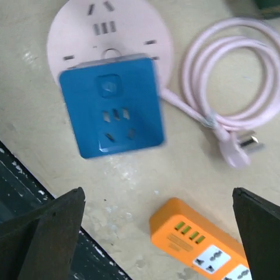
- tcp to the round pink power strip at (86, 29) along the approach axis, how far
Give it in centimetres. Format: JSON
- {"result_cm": 11.1}
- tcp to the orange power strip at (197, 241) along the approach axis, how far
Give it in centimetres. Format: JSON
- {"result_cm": 3.1}
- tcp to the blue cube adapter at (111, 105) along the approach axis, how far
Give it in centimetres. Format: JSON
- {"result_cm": 4.1}
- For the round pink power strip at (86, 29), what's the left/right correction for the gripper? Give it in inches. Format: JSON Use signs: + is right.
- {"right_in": -2.2}
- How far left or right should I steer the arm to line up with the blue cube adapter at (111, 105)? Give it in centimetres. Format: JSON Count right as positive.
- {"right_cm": -2.9}
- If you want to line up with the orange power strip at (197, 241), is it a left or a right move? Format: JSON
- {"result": "right"}
